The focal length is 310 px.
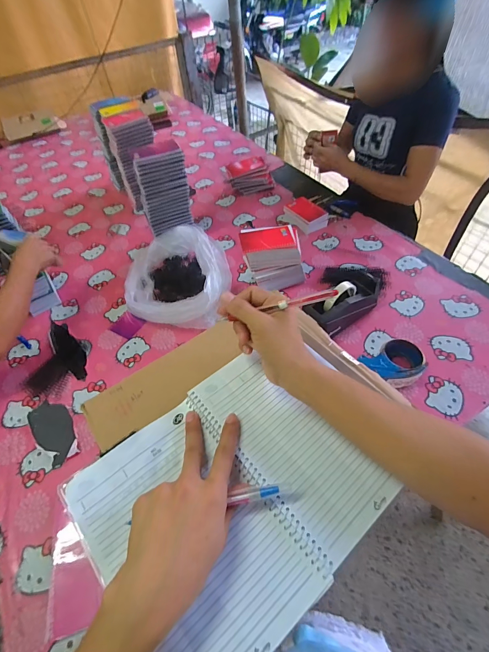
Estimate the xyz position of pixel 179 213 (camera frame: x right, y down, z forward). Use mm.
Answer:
(-209, -358, 1004)

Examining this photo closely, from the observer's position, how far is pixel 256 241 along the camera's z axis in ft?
2.694

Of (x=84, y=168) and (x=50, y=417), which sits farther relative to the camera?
(x=84, y=168)

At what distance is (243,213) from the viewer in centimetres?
119.0

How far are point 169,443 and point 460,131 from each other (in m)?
1.721

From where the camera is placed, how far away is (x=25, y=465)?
2.113ft

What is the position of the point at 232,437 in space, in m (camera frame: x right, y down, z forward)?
(-0.012, 0.111, 0.313)

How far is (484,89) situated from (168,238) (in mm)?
1440

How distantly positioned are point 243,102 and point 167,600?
8.693 feet

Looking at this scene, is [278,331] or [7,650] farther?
[7,650]

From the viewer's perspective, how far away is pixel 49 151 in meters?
1.866

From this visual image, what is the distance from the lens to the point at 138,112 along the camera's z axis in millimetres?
1139

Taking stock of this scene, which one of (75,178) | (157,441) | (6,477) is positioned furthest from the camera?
(75,178)

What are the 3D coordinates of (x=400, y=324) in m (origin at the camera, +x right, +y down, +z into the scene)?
(0.399, -0.005, 0.804)

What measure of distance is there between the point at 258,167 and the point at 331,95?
1.110m

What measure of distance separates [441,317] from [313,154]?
2.377 ft

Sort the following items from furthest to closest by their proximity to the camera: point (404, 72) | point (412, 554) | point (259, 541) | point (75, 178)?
point (75, 178)
point (412, 554)
point (404, 72)
point (259, 541)

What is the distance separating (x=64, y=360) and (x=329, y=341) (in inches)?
27.70

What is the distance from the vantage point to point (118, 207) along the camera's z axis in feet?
4.263

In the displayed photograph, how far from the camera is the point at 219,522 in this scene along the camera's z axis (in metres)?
0.255

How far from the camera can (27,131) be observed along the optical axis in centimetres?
203.9

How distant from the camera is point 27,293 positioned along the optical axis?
2.444 feet

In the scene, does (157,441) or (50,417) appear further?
(50,417)
